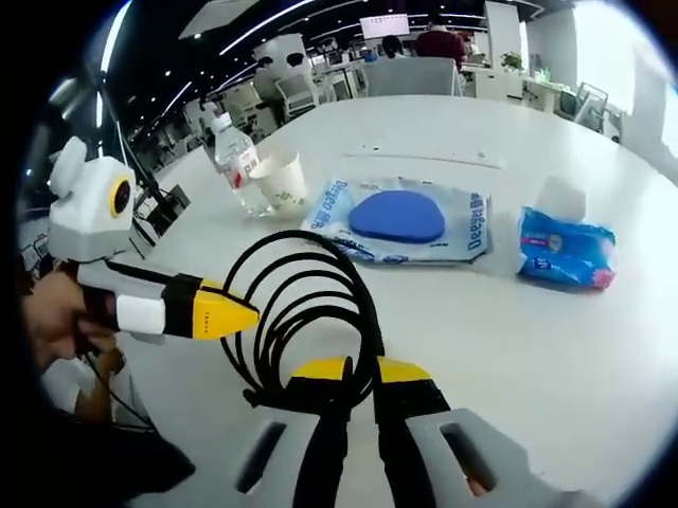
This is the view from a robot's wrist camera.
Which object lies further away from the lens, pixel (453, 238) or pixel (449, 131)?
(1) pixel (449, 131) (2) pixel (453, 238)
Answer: 1
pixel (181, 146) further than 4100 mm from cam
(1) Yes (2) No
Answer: 2
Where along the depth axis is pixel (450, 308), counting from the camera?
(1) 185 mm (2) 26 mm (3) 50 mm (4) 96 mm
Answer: 1
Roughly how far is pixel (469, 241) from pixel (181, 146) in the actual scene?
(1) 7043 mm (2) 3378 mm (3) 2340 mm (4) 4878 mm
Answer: 2
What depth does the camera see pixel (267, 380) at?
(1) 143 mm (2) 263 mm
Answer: 1
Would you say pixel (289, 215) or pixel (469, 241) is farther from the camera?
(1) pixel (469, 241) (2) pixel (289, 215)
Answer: 2
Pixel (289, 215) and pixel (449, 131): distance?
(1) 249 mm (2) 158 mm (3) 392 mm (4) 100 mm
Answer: 3
